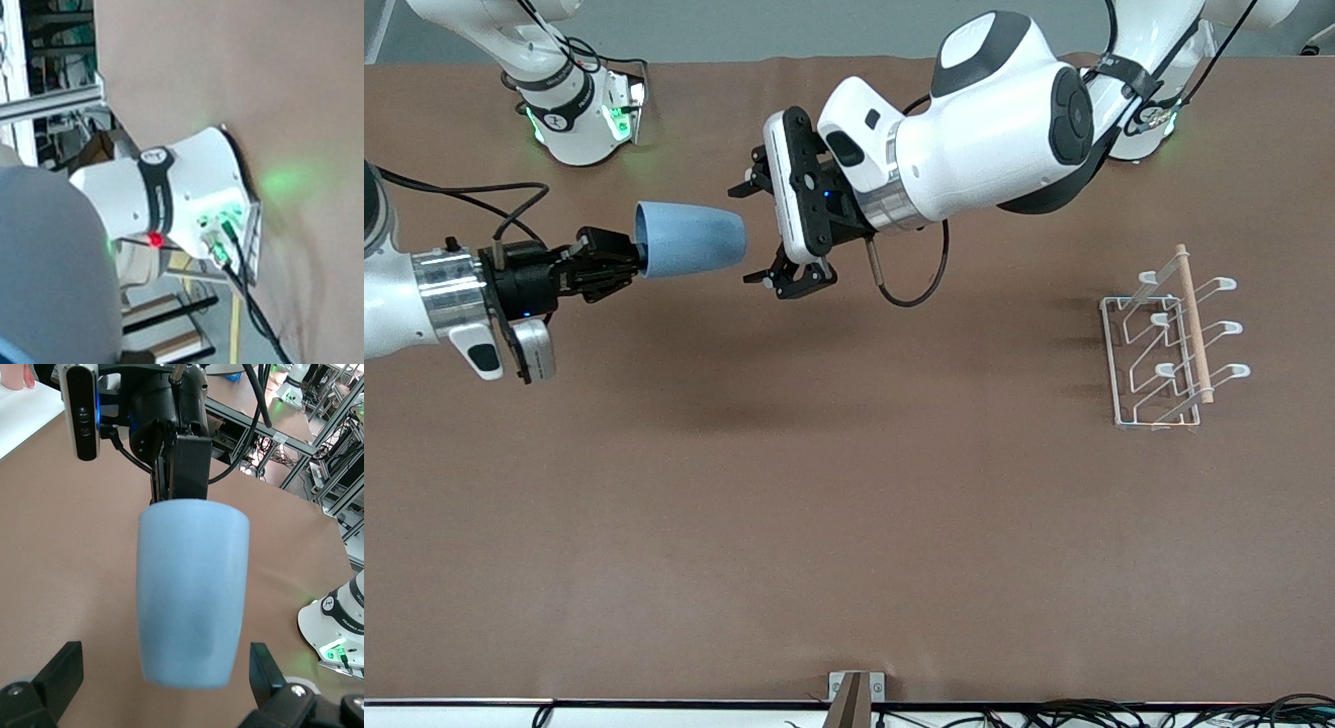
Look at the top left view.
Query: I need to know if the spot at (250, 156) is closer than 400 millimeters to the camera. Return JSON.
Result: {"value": false}
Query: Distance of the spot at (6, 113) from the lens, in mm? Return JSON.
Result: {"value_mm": 1872}
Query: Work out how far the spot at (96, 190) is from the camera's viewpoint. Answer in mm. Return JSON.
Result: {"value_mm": 1032}
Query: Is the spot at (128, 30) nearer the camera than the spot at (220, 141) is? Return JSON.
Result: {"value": false}
